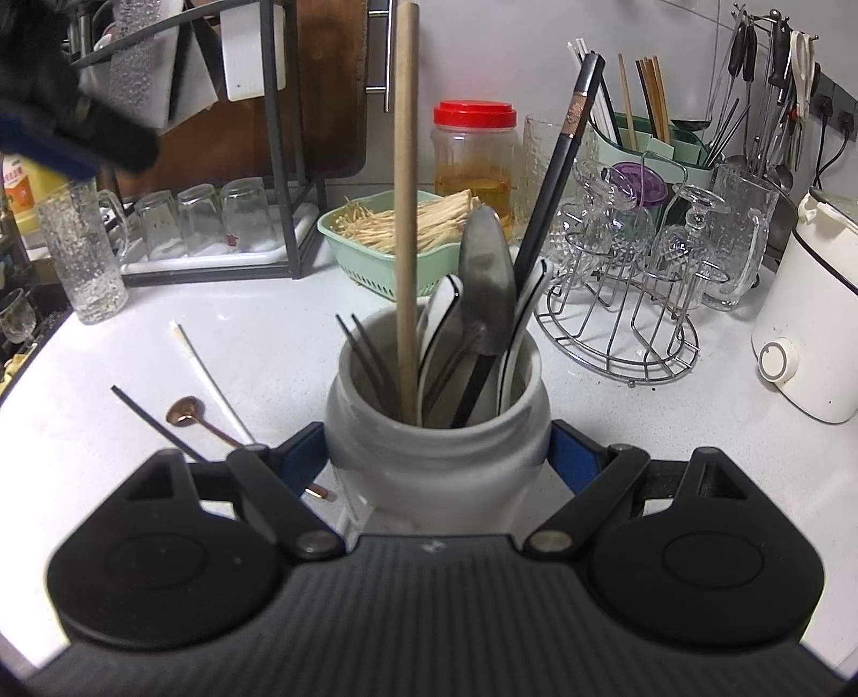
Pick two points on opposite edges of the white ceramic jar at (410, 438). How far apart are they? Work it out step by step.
Real size ≈ 6.9 cm
Edges: (327, 443), (549, 432)
Size in the image = √((549 - 327)² + (443 - 432)²) = 222 px
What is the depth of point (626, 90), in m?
0.367
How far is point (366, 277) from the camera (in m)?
0.361
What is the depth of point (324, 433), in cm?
12.1
